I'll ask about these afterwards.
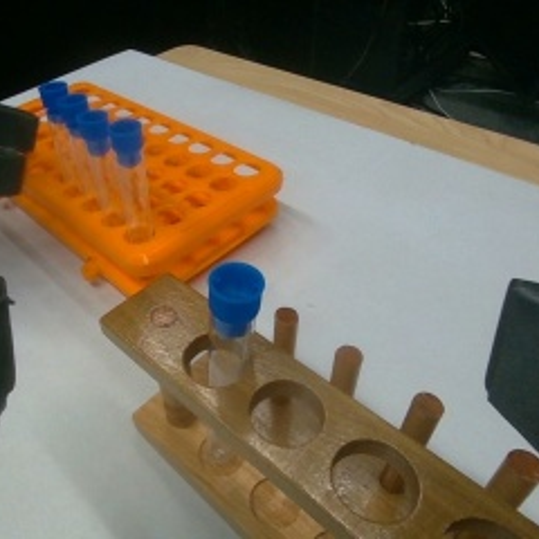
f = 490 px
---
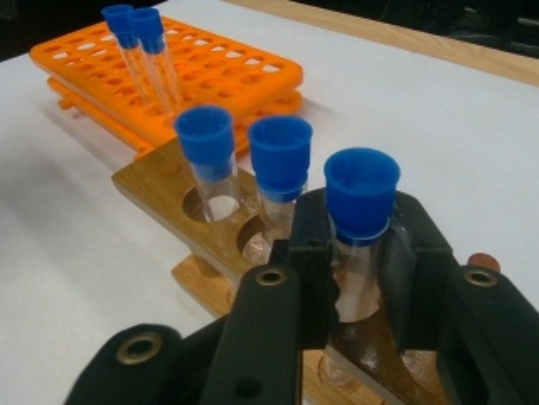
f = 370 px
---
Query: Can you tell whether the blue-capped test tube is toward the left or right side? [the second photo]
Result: left
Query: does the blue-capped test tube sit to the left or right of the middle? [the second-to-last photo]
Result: left
